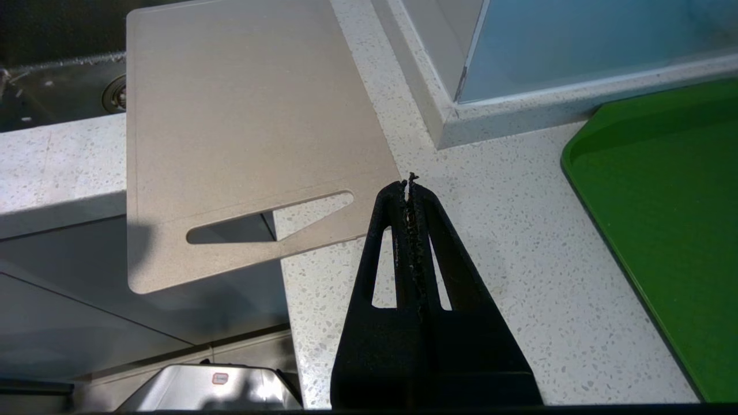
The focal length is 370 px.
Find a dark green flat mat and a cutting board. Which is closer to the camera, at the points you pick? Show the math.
Dark green flat mat: pixel (669, 230), depth ~ 33.6 cm
Cutting board: pixel (248, 121), depth ~ 38.3 cm
Depths: 33.6 < 38.3
Closer: dark green flat mat
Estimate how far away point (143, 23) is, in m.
0.465
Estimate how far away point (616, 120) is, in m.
0.366
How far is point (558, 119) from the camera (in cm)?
38.2
